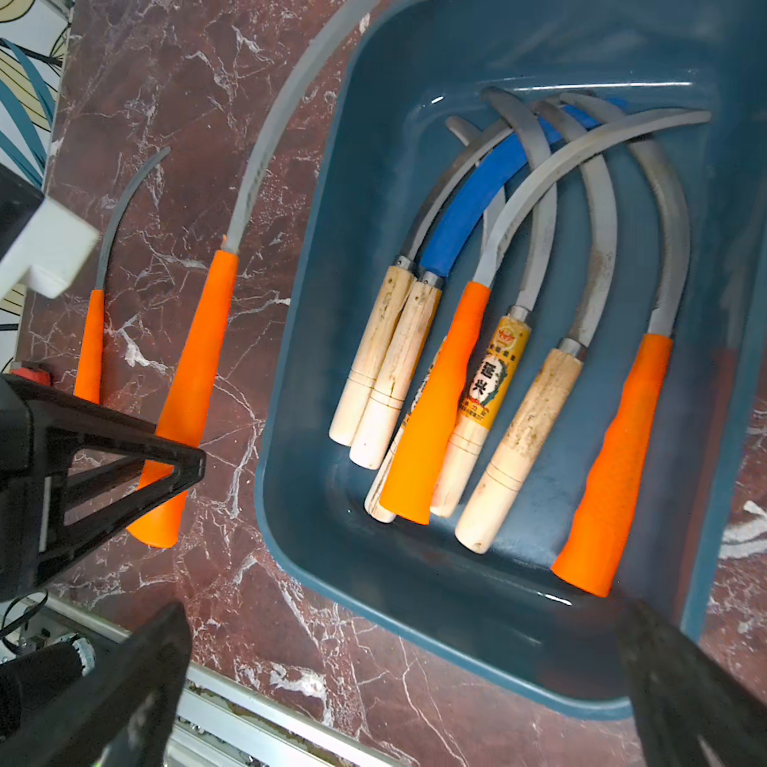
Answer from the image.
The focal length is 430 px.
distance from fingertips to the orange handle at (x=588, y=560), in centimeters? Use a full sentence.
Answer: The separation between the fingertips and the orange handle at (x=588, y=560) measures 19.1 centimeters.
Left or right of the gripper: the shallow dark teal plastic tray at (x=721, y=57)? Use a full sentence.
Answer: The side of the gripper that the shallow dark teal plastic tray at (x=721, y=57) is on is the right.
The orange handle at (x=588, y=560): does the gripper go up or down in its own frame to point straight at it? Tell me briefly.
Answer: It's down in the gripper's frame.
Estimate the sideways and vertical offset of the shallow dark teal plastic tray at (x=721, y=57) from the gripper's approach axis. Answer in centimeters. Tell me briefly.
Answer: You'd move 18.0 centimeters right and 13.1 centimeters up.
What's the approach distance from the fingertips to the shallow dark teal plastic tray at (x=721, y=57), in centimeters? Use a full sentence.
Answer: Depth-wise, along the approach, the shallow dark teal plastic tray at (x=721, y=57) lies in front of the fingers by 23.5 centimeters.
